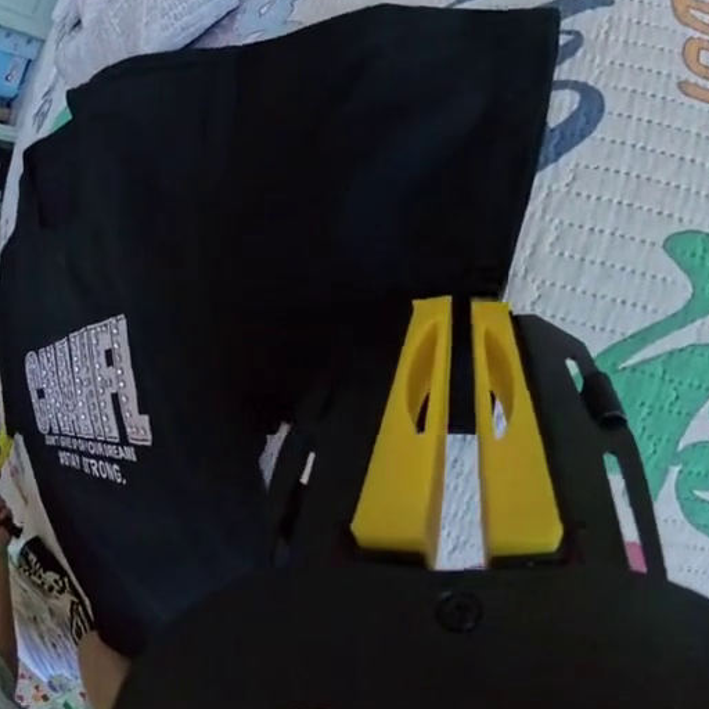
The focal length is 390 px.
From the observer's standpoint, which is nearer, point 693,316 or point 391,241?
point 693,316

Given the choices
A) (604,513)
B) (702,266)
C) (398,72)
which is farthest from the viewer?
(398,72)

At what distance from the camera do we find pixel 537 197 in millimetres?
127

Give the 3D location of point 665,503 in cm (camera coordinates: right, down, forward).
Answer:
(12.2, 6.7, 11.9)

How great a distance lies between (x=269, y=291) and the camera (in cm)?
19.3

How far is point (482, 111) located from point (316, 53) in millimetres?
100

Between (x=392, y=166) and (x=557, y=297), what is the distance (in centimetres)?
8.8

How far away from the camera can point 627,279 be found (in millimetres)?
115

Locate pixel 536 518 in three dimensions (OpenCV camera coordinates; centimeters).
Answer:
(2.9, 2.9, 5.9)

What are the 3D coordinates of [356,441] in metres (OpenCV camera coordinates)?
(0.000, 0.018, 0.080)

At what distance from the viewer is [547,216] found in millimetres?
126

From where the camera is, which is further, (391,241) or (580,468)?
(391,241)

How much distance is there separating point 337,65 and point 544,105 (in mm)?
106

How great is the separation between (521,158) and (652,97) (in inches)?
2.38

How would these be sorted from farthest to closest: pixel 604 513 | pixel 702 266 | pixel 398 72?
1. pixel 398 72
2. pixel 702 266
3. pixel 604 513

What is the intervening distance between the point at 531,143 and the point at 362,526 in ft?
0.467

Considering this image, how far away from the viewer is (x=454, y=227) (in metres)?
0.147

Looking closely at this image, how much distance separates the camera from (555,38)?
110mm

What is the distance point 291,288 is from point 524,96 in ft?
0.443

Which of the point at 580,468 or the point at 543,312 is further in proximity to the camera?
the point at 543,312

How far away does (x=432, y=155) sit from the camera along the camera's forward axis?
0.145 m

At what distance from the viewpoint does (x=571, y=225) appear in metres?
0.122

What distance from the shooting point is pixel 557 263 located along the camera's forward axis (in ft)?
0.418
